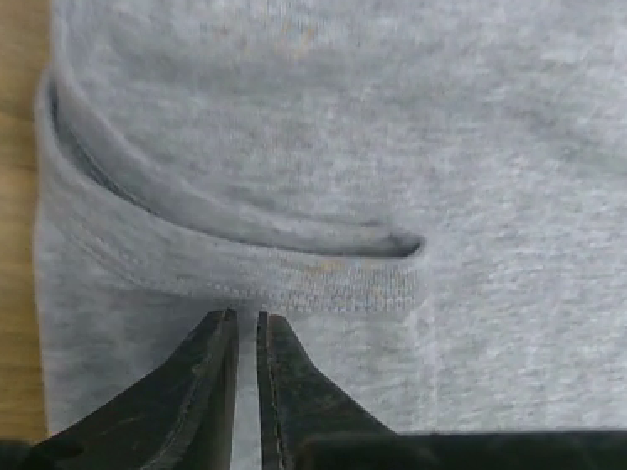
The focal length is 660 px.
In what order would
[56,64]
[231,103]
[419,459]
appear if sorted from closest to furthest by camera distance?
[419,459]
[56,64]
[231,103]

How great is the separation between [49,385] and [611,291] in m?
0.159

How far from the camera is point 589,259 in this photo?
7.72 inches

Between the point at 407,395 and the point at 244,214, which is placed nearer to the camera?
the point at 244,214

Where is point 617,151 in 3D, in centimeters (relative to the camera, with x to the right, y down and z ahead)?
(8.5, -2.3, 19.0)

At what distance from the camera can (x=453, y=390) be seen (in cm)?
18.3

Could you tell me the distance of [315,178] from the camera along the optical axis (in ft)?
0.538

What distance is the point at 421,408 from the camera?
7.05 inches

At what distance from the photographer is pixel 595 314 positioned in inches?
7.82

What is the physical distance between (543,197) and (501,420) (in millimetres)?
65

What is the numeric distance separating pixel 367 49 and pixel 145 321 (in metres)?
0.084

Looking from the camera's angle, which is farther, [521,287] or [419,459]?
[521,287]

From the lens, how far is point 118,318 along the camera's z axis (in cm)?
14.8

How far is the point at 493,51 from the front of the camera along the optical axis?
0.171 meters

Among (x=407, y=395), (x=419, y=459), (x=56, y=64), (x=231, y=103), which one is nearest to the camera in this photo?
(x=419, y=459)

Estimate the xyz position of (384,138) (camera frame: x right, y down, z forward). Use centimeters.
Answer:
(1.8, -2.4, 16.9)

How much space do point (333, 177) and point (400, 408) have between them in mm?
86

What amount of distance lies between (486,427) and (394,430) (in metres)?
0.119

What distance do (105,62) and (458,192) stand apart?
0.095 meters

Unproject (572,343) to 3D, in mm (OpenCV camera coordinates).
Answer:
(76, 32, 196)

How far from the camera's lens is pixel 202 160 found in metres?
0.153

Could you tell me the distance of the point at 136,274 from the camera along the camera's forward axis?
0.149 metres
